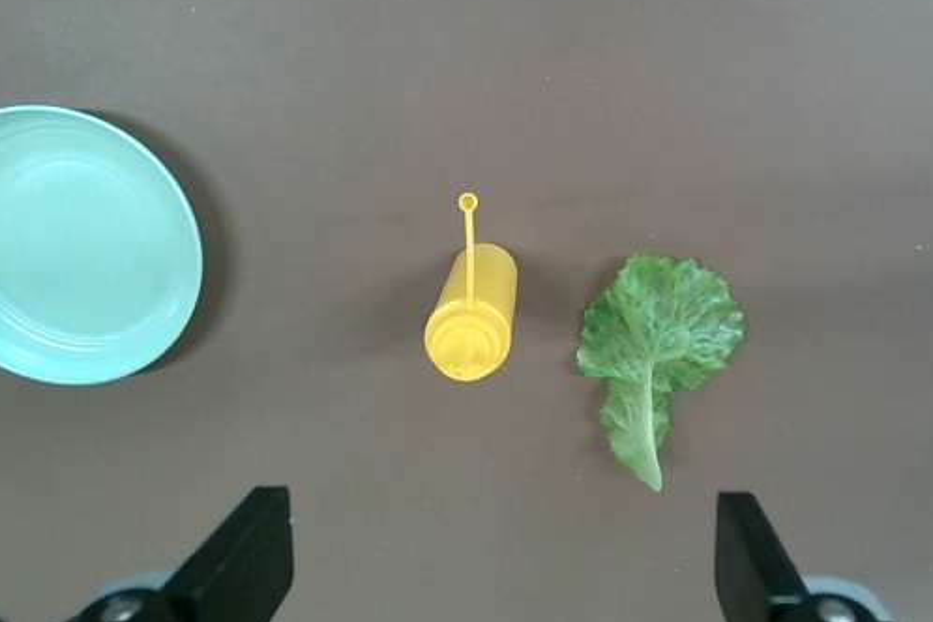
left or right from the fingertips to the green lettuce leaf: right
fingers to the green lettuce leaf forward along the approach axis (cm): 36.4
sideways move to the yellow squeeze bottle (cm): left: 3.5
